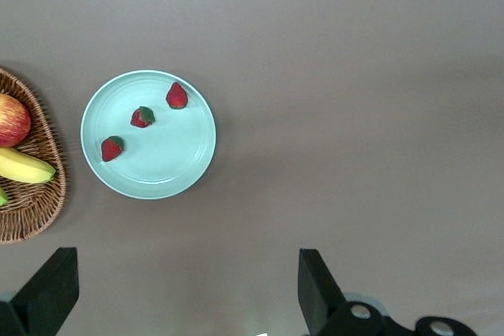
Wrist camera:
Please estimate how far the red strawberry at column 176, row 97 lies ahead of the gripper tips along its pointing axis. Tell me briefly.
15.0 in.
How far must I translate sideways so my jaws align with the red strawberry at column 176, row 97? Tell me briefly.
Around 1.7 in to the left.
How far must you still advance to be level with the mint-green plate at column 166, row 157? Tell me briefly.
16.2 in from the fingertips.
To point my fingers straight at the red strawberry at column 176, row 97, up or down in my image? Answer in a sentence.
Move up in the image.
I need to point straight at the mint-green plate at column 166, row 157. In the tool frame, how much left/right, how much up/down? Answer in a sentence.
It's 2.5 in to the left and 1.5 in down.
